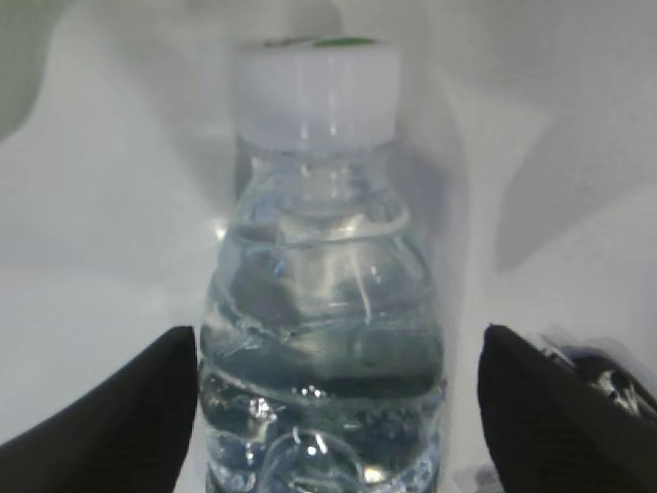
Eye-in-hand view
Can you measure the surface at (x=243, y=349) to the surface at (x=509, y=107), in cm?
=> The distance is about 9.0 cm.
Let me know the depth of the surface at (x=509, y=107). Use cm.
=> Depth: 12.2 cm.
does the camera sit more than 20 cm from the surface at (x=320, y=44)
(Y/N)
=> N.
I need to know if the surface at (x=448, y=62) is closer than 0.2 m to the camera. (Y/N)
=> Y.
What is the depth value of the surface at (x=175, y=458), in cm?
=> Close to 10.5 cm.
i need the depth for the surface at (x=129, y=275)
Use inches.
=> Its depth is about 6.1 in.
